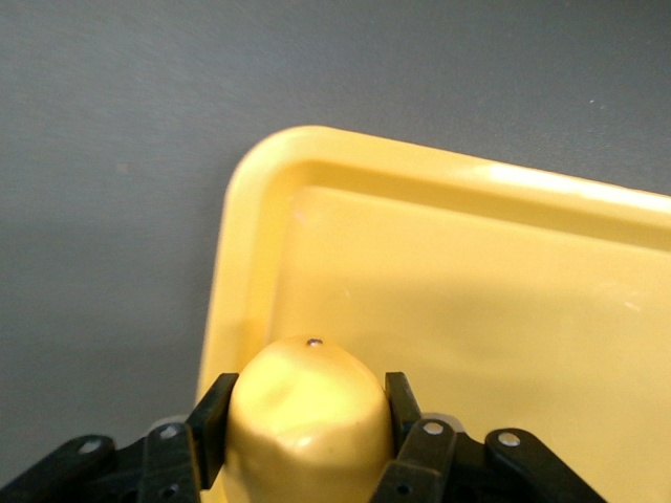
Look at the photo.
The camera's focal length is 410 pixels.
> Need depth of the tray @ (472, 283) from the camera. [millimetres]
About 216 millimetres.
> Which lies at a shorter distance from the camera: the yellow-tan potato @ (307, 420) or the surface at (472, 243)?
The yellow-tan potato @ (307, 420).
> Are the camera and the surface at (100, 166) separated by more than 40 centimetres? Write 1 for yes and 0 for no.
0
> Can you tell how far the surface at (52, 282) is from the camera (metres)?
About 0.205 metres.
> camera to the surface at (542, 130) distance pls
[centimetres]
About 21.2 centimetres.
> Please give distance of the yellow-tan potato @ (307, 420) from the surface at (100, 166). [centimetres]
About 16.1 centimetres.
